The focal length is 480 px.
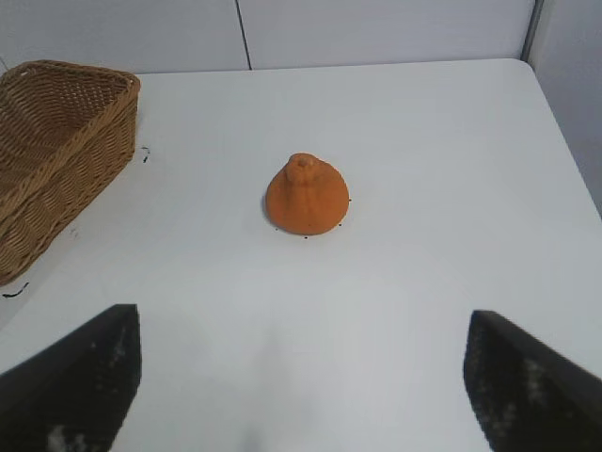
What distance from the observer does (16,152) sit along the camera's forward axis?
0.566 meters

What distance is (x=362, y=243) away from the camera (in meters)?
0.465

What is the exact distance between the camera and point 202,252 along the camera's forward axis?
47.1 cm

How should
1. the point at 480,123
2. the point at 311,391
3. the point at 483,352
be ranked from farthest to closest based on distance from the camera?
the point at 480,123 → the point at 311,391 → the point at 483,352

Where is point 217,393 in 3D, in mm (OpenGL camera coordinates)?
(-66, -136, -373)

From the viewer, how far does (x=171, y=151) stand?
0.584 metres

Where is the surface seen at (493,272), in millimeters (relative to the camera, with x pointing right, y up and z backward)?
(168, -51, -432)

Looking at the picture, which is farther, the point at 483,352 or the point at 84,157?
the point at 84,157

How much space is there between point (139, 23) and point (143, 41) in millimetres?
28

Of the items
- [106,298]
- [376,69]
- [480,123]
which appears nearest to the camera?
[106,298]

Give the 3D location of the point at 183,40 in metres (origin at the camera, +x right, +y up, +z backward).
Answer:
(-0.168, 0.243, -0.679)

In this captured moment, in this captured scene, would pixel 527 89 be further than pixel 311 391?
Yes

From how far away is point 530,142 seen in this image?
21.67 inches

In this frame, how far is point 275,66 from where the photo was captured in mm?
703

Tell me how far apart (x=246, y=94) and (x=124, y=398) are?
58.7 centimetres

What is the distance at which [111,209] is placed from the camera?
1.711ft

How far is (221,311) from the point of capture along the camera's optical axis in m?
0.423

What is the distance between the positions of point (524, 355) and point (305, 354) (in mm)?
309

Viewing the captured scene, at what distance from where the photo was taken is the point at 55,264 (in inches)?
18.64

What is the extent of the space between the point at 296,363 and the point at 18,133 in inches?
17.14

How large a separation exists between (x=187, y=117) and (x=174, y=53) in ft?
0.417

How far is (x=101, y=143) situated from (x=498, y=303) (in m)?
0.413
